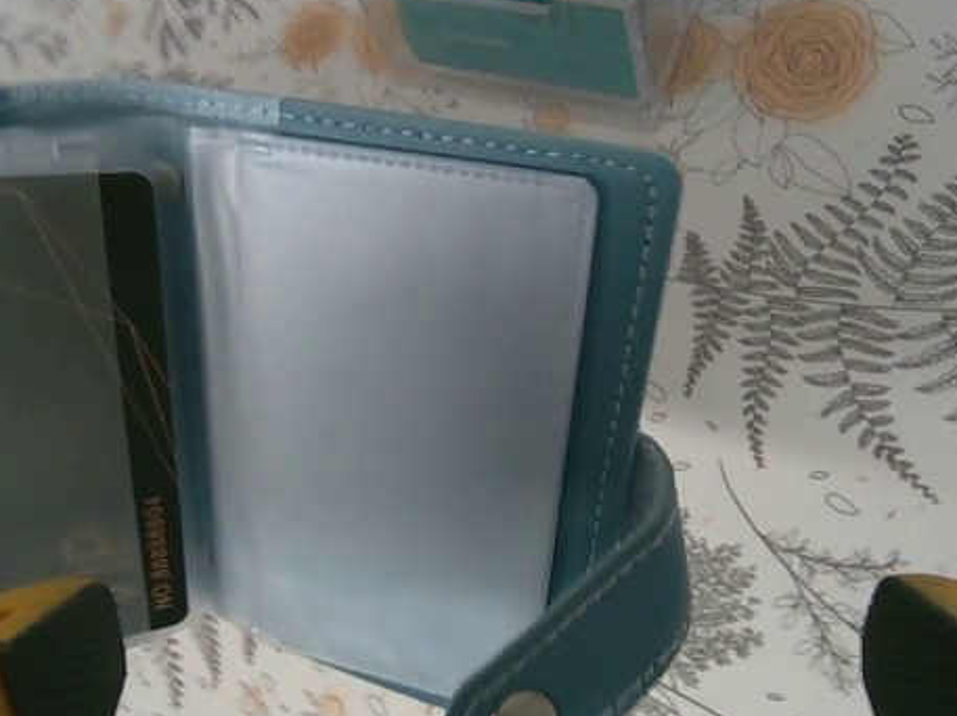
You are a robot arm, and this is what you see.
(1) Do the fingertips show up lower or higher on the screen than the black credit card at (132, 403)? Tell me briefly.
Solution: In the image, the fingertips appear lower than the black credit card at (132, 403).
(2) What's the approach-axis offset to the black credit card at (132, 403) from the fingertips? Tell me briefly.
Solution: 4.0 cm forward.
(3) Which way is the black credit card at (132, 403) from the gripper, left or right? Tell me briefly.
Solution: Easy: left.
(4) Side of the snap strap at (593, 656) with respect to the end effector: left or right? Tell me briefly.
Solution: Right, judging by the image.
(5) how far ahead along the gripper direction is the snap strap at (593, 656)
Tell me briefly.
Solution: The snap strap at (593, 656): 0.9 cm.
